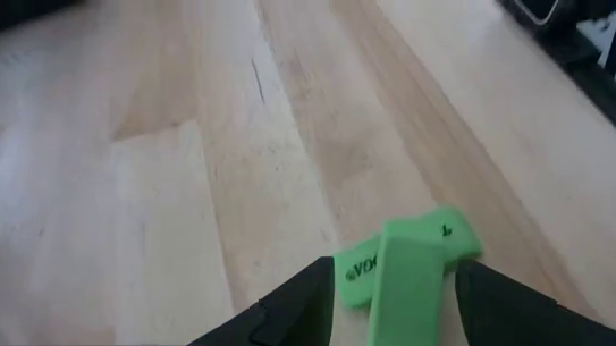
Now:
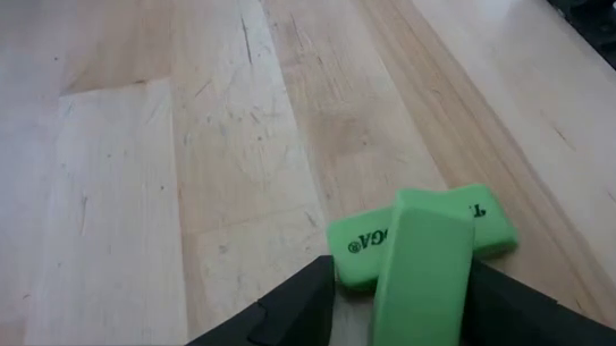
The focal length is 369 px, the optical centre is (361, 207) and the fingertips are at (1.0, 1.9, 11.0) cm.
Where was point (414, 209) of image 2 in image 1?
[395, 238]
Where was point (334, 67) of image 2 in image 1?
[334, 98]
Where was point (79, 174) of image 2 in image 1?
[136, 207]
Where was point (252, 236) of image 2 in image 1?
[279, 252]
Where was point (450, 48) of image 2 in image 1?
[433, 73]
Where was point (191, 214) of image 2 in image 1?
[228, 236]
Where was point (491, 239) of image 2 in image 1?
[459, 252]
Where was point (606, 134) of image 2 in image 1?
[570, 147]
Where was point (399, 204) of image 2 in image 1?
[384, 234]
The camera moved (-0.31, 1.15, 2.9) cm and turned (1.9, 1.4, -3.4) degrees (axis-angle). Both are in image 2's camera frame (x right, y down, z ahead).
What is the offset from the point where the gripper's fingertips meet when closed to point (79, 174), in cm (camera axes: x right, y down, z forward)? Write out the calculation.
Same point in image 1: (136, 207)
Lens distortion: small
Corrected for the turn = (136, 207) rotated by (-1.9, -1.4, 3.4) degrees = (123, 206)
Shift in x = 123 - 79 = 44 px
Pixels from centre = 123 - 361 = -238 px
Depth = (focal length · move right - pixels from centre · move ahead) / shift = (369 · (-0.31) - (-238) · 2.9) / 44 = (-114.39 - (-690.2)) / 44 = 575.81 / 44 = 13.1 cm
Right of the camera ≈ -10.2 cm
Down from the camera ≈ -1.2 cm
Offset = (right, down, depth) - fingertips = (-10.2, -1.2, 13.1) - (1.0, 1.9, 11.0) = (-11.2, -3.1, 2.1) cm
Between the fingers? no
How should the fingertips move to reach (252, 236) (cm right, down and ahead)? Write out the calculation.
Same point in image 1: (279, 252)
Lens distortion: small
Corrected for the turn = (279, 252) rotated by (-1.9, -1.4, 3.4) degrees = (266, 259)
Shift in y = 259 - 236 = 23 px
Pixels from centre = 259 - 207 = 52 px
Depth = (focal length · move down - pixels from centre · move ahead) / shift = (369 · 1.15 - 52 · 2.9) / 23 = (424.35 - 150.8) / 23 = 273.55 / 23 = 11.9 cm
Right of the camera = (x - centre x) · depth / focal length = (252 - 361) · 11.9 / 369 = -3.5 cm
Down from the camera = (y - centre y) · depth / focal length = (236 - 207) · 11.9 / 369 = 0.9 cm
Offset = (right, down, depth) - fingertips = (-3.5, 0.9, 11.9) - (1.0, 1.9, 11.0) = (-4.5, -1.0, 0.9) cm
Between the fingers? maybe
